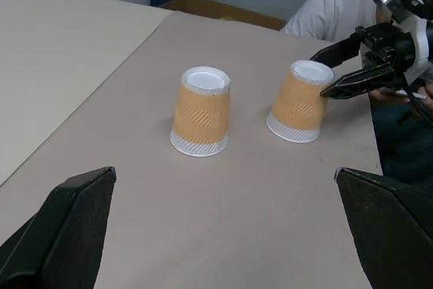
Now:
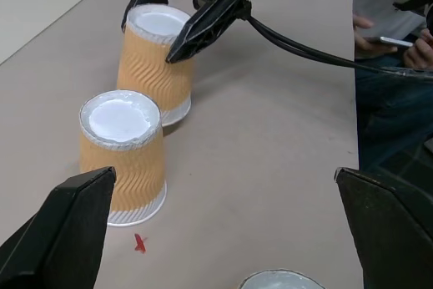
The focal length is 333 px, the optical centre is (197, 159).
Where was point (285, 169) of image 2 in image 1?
[317, 236]
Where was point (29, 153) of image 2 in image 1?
hidden
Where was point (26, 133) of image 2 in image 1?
hidden
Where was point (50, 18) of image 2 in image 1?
[78, 104]
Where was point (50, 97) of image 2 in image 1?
hidden
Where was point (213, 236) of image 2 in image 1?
out of view
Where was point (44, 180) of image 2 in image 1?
hidden
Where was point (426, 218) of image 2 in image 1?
on the gripper
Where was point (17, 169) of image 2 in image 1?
hidden
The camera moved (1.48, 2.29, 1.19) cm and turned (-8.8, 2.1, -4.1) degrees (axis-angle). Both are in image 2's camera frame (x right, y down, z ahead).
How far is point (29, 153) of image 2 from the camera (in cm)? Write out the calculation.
Match in image 1: hidden, so can't triangulate
Depth by eye ≈ 28.2 cm
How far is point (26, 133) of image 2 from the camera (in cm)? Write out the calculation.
Match in image 1: hidden, so can't triangulate
Depth by eye ≈ 29.5 cm
